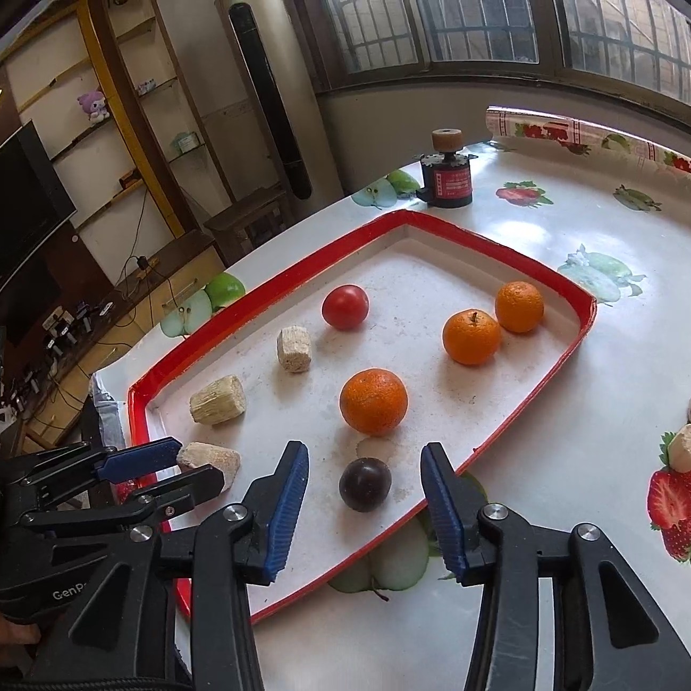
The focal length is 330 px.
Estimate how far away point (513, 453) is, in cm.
16.0
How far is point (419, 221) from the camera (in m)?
0.281
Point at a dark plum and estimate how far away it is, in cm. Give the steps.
Position in the image: (364, 483)
Edge pixels: (343, 472), (387, 496)
Apparent size = sqrt((387 - 343)^2 + (496 - 472)^2) = 50 px
Physical size: about 2.4 cm
Depth = focal length * physical size / apparent size = 330 * 2.4 / 50 = 15.8 cm
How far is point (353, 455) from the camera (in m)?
0.179
